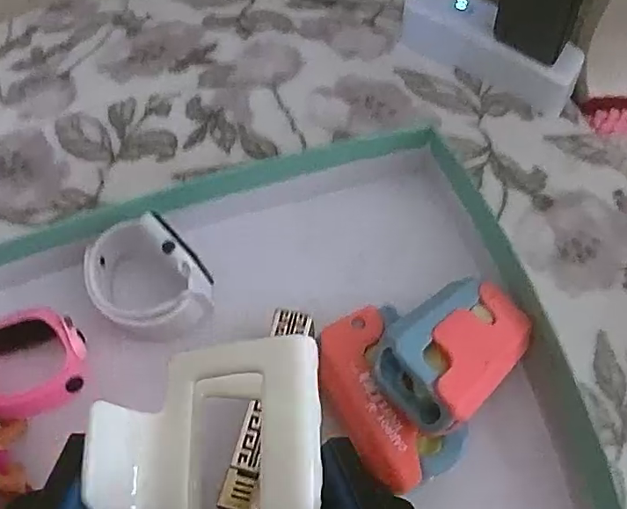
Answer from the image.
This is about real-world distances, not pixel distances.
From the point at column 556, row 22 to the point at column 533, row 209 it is 10.7cm.
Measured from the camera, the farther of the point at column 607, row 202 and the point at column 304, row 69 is the point at column 304, row 69.
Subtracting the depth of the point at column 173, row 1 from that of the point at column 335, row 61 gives -5.0cm.
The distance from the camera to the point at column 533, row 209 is 26.7cm.
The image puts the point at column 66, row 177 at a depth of 28.5cm.
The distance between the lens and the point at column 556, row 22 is 26.1cm.
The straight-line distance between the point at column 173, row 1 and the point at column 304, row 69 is 14.0cm.
